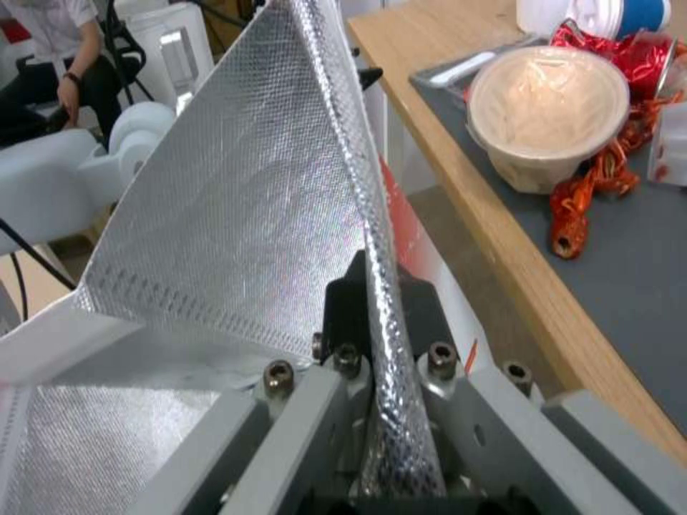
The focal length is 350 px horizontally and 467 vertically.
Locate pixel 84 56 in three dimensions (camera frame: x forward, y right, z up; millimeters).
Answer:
(1650, -1263, 726)

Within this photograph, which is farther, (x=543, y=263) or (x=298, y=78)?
(x=543, y=263)

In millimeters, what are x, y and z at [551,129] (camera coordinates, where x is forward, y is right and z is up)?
(415, 246, 115)

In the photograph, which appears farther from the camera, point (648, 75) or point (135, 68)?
point (135, 68)

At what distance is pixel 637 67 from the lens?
0.39 m

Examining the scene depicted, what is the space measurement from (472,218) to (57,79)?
7.215ft

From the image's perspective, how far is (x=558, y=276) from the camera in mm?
328

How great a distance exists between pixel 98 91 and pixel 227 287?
6.506 feet

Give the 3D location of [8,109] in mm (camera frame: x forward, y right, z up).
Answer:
(1554, -1533, 500)

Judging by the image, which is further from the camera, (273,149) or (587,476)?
(273,149)

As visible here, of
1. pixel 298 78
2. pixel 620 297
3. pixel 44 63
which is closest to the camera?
pixel 298 78

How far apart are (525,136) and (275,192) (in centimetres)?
36.0

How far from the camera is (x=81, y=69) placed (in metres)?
1.64

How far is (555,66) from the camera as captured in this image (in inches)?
16.62

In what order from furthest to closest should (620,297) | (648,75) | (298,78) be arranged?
(648,75) > (620,297) > (298,78)

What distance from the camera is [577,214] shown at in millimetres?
324

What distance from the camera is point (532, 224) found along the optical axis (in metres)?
0.37

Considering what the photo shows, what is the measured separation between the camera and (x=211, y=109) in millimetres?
164

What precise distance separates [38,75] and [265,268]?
2231 mm

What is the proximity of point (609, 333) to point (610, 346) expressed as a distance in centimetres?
1.0

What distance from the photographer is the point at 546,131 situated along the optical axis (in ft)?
1.37

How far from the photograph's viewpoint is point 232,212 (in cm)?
18.4
